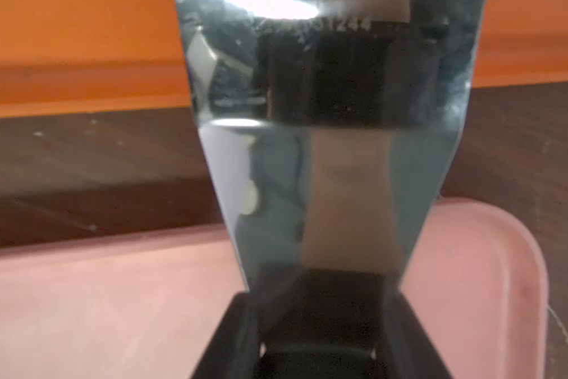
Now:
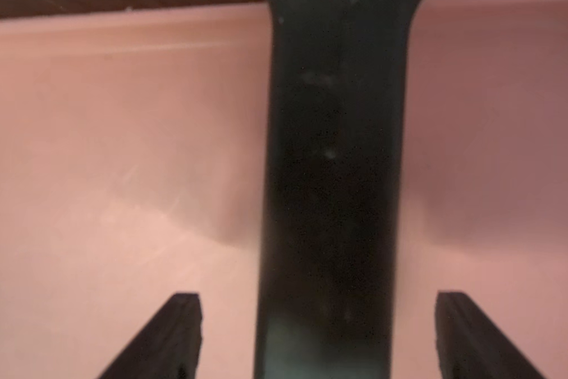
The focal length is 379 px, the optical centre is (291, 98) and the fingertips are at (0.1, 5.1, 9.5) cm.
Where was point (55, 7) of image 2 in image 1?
[60, 220]
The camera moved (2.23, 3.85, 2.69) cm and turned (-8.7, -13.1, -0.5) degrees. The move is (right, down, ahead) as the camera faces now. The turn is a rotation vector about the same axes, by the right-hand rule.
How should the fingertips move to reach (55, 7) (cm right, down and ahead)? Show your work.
Same point in image 1: (60, 220)
Lens distortion: small, but non-square pixels can throw off triangulation
Depth by eye ≈ 10.3 cm
Right of the camera ≈ -6.5 cm
Down from the camera ≈ -2.3 cm
From the fingertips = (right, down, depth) - fingertips = (-6.5, -2.3, 10.3) - (0.1, 5.1, 9.5) = (-6.6, -7.4, 0.8) cm
Between the fingers? no
